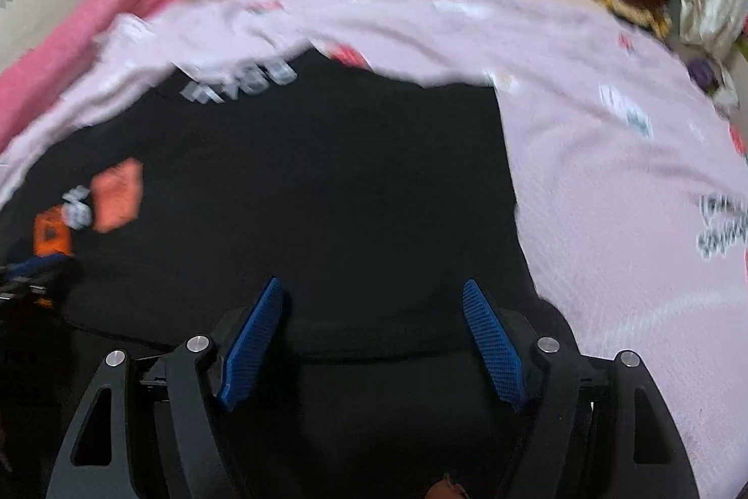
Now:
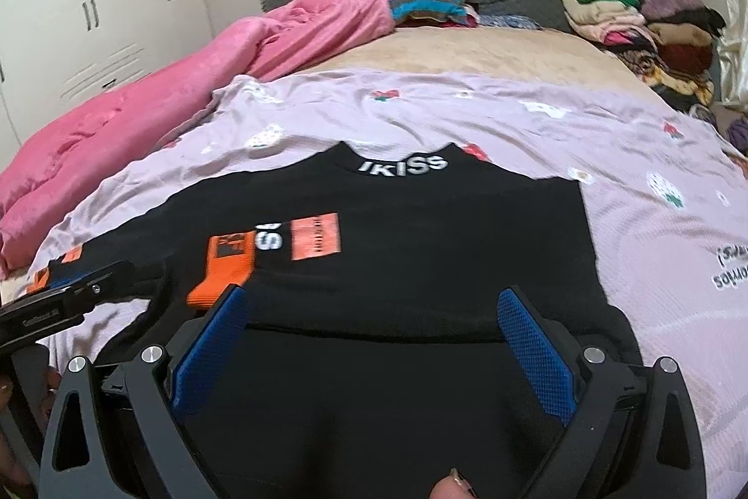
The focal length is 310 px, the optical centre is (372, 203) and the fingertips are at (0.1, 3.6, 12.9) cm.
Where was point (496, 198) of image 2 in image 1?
[371, 116]
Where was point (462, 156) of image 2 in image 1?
[324, 63]
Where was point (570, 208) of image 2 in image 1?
[484, 129]
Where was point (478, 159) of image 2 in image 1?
[345, 65]
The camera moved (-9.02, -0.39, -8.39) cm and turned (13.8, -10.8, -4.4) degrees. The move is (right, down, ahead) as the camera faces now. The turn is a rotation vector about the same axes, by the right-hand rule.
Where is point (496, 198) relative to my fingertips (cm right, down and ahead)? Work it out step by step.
Same point in image 1: (371, 116)
Lens distortion: too large to triangulate
Depth by eye ≈ 28.2 cm
Right of the camera ≈ 11.9 cm
Down from the camera ≈ -0.5 cm
From the fingertips = (right, down, depth) − fingertips = (11.9, -0.5, 28.2) − (0.1, 3.6, 12.9) = (11.8, -4.1, 15.3) cm
Between the fingers? no
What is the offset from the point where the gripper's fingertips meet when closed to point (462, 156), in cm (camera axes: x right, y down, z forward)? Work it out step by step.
Same point in image 1: (324, 63)
Lens distortion: too large to triangulate
Depth by eye ≈ 33.7 cm
Right of the camera ≈ 10.1 cm
Down from the camera ≈ -5.3 cm
From the fingertips = (right, down, depth) − fingertips = (10.1, -5.3, 33.7) − (0.1, 3.6, 12.9) = (10.0, -8.9, 20.8) cm
Between the fingers? no
